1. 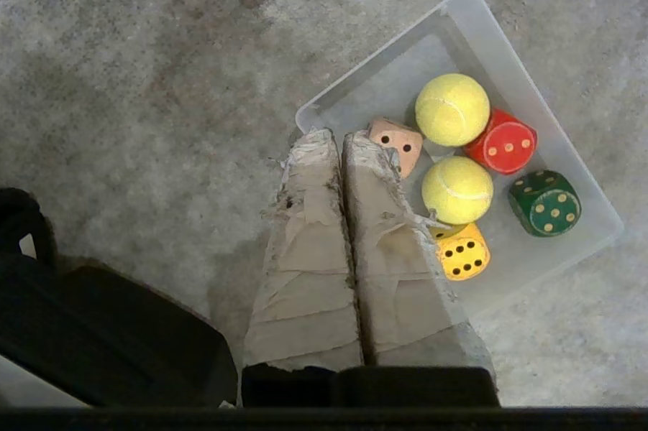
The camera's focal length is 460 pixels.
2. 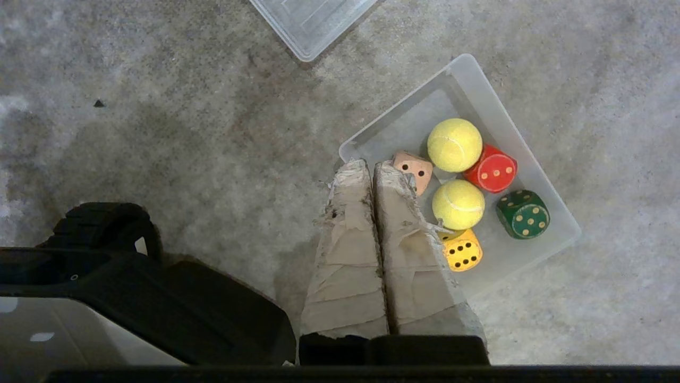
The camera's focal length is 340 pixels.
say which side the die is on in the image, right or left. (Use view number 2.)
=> right
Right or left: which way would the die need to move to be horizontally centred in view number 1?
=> left
